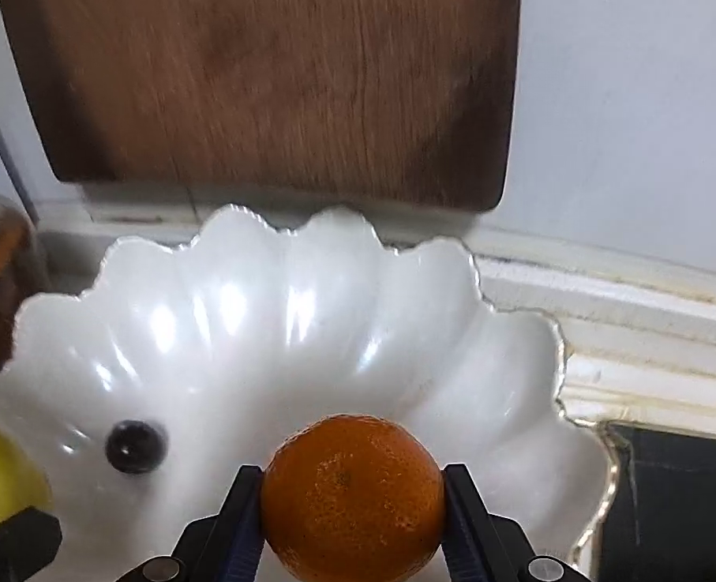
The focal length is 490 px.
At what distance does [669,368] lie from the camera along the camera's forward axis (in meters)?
0.238

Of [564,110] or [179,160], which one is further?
[179,160]

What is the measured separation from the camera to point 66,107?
223mm

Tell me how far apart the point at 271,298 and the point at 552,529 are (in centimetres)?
18.0

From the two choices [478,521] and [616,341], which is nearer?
[478,521]

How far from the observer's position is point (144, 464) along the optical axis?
7.90 inches

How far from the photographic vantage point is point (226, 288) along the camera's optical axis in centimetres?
25.7

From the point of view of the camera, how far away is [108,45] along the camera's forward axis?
19.2 centimetres

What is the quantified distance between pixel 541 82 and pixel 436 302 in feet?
0.369

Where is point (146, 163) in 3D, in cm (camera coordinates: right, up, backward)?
(-11.1, 7.0, -23.6)

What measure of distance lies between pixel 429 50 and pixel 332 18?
0.038 meters

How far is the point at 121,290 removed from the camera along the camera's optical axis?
0.789ft

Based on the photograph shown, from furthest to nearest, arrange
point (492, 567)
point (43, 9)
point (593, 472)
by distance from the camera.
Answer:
point (43, 9), point (593, 472), point (492, 567)

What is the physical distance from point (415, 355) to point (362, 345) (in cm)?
3.0

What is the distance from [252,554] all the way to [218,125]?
0.183 meters

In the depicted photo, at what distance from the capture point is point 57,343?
220 millimetres

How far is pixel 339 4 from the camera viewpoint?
15.8cm

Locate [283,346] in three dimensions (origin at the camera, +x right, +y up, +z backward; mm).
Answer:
(-40, -29, -255)

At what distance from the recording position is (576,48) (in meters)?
0.169

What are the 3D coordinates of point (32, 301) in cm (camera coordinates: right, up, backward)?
(-17.0, -0.1, -21.4)

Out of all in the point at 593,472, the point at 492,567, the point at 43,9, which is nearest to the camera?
the point at 492,567

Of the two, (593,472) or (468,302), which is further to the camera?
(468,302)

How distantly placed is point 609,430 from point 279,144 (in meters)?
0.208
